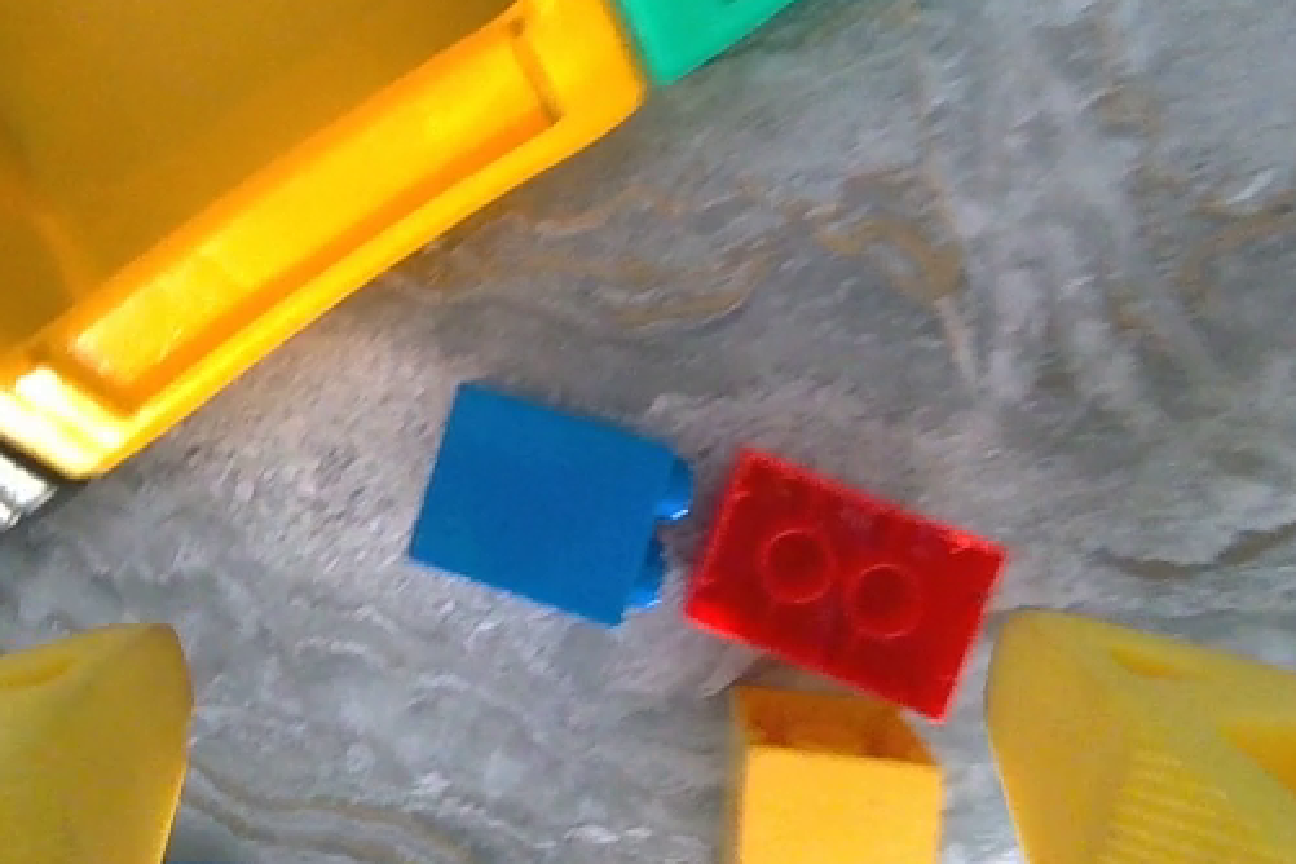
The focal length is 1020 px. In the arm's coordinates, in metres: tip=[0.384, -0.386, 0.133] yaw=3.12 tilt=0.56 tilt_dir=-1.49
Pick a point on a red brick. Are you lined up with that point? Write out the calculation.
Red brick: at (844, 578)
Where the gripper would land: (609, 557)
Gap right in the image: about 0.040 m
Gap up in the image: about -0.005 m
Image right, in the arm's axes = (cos(yaw), sin(yaw)) = (cos(3.12), sin(3.12)) = (-1.000, 0.022)
Image up, in the arm's axes = (-sin(yaw), cos(yaw)) = (-0.022, -1.000)
Move = gap right * image right + gap up * image up = 0.040 * (-1.000, 0.022) + (-0.005) * (-0.022, -1.000) = (-0.040, 0.006) m
New position = tip + move = (0.384, -0.386) + (-0.040, 0.006) = (0.344, -0.380) m
Distance to move = sqrt((-0.040)^2 + 0.006^2) = 0.040 m
Lined up (within 0.02 m)? 0.040 >= 0.02, so no
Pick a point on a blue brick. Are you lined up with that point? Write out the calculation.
Blue brick: at (549, 500)
Where the gripper would land: (609, 557)
Gap right in the image: about -0.010 m
Gap up in the image: about 0.009 m
Image right, in the arm's axes = (cos(yaw), sin(yaw)) = (cos(3.12), sin(3.12)) = (-1.000, 0.022)
Image up, in the arm's axes = (-sin(yaw), cos(yaw)) = (-0.022, -1.000)
Move = gap right * image right + gap up * image up = -0.010 * (-1.000, 0.022) + 0.009 * (-0.022, -1.000) = (0.010, -0.009) m
New position = tip + move = (0.384, -0.386) + (0.010, -0.009) = (0.394, -0.395) m
Distance to move = sqrt(0.010^2 + (-0.009)^2) = 0.013 m
Lined up (within 0.02 m)? 0.013 < 0.02, so yes
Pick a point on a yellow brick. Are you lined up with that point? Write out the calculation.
Yellow brick: at (836, 826)
Where the gripper would land: (609, 557)
Gap right in the image: about 0.037 m
Gap up in the image: about -0.043 m
Image right, in the arm's axes = (cos(yaw), sin(yaw)) = (cos(3.12), sin(3.12)) = (-1.000, 0.022)
Image up, in the arm's axes = (-sin(yaw), cos(yaw)) = (-0.022, -1.000)
Move = gap right * image right + gap up * image up = 0.037 * (-1.000, 0.022) + (-0.043) * (-0.022, -1.000) = (-0.036, 0.044) m
New position = tip + move = (0.384, -0.386) + (-0.036, 0.044) = (0.348, -0.342) m
Distance to move = sqrt((-0.036)^2 + 0.044^2) = 0.057 m
Lined up (within 0.02 m)? 0.057 >= 0.02, so no
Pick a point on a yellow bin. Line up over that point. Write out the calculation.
Yellow bin: at (115, 60)
Where the gripper would land: (609, 557)
Gap right in the image: about -0.102 m
Gap up in the image: about 0.096 m
Image right, in the arm's axes = (cos(yaw), sin(yaw)) = (cos(3.12), sin(3.12)) = (-1.000, 0.022)
Image up, in the arm's axes = (-sin(yaw), cos(yaw)) = (-0.022, -1.000)
Move = gap right * image right + gap up * image up = -0.102 * (-1.000, 0.022) + 0.096 * (-0.022, -1.000) = (0.100, -0.098) m
New position = tip + move = (0.384, -0.386) + (0.100, -0.098) = (0.484, -0.484) m
Distance to move = sqrt(0.100^2 + (-0.098)^2) = 0.140 m
Lined up to begin with (within 0.02 m)? 0.140 >= 0.02, so no
